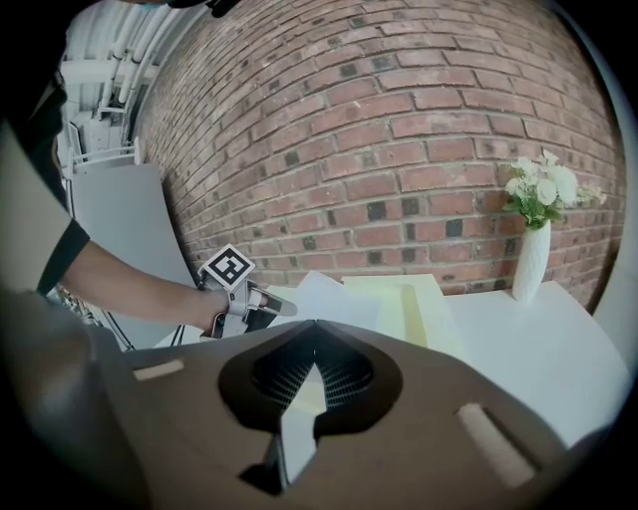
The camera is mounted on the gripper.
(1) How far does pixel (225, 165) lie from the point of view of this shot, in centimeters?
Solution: 43.2
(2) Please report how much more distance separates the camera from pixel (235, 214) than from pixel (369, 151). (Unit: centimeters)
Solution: 21.0
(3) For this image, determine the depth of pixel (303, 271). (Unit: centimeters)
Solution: 47.4
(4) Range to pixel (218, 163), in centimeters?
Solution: 44.0
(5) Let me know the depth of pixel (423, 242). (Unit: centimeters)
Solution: 31.4
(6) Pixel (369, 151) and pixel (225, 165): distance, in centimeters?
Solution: 46.2
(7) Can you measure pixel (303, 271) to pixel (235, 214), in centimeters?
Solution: 31.9
